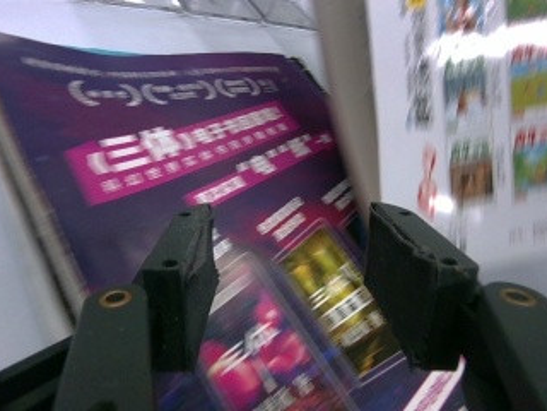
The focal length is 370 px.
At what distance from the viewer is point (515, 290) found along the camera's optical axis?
0.233 ft

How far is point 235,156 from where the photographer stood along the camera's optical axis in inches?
6.90

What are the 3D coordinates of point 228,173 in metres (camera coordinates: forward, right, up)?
(0.167, -0.021, 0.014)

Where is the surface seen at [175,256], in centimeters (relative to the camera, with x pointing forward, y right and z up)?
(6.8, -1.8, -0.9)

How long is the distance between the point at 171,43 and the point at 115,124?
11.4 centimetres

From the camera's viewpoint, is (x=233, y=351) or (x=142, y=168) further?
(x=142, y=168)

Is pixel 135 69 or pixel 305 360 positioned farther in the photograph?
pixel 135 69

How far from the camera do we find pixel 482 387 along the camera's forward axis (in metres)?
0.07

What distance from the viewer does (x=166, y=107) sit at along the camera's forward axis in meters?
0.17

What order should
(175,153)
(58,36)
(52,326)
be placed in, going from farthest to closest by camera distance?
(58,36), (175,153), (52,326)

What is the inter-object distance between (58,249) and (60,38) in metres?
0.14

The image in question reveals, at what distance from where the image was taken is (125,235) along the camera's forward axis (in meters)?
0.12

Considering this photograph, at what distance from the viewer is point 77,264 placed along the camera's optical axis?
4.25 inches

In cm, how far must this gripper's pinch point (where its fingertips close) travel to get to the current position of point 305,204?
6.8

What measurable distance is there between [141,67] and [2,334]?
0.13 meters

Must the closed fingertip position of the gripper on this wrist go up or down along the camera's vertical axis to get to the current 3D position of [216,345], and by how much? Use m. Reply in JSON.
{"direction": "down", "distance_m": 0.037}

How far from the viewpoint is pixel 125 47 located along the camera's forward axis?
0.700 ft

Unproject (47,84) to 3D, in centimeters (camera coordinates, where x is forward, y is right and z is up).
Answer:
(13.8, -8.6, 4.6)

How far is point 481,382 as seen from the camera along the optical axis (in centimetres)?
6.9

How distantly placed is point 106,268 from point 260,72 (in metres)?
0.16

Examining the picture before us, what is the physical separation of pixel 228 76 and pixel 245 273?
12.2 cm

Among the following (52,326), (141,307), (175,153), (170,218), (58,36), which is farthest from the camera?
(58,36)

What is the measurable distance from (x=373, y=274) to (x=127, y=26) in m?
0.21

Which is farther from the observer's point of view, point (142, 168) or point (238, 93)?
point (238, 93)

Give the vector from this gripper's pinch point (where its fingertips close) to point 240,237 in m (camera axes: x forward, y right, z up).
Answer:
(0.036, -0.019, -0.005)

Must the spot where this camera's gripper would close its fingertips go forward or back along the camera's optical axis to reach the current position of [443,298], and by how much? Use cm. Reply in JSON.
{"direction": "back", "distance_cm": 3.9}

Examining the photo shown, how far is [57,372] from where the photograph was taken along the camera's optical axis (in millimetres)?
58
